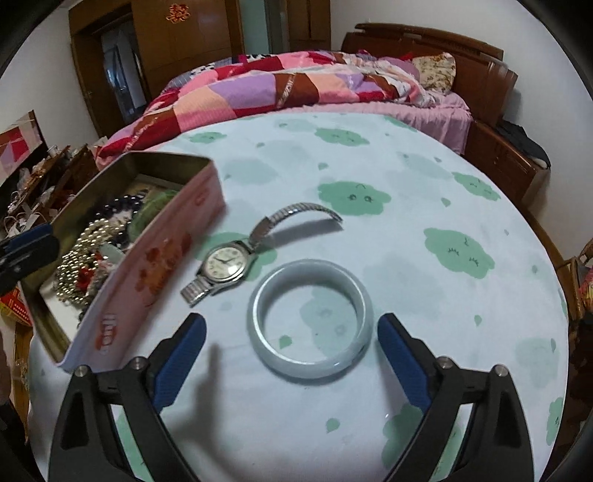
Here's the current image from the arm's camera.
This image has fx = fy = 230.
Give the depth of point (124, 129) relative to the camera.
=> 62.6cm.
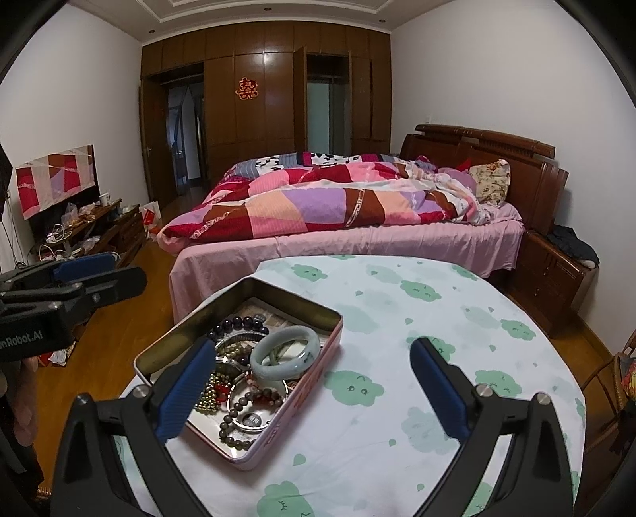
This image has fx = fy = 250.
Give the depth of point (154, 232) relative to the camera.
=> 218.4cm.
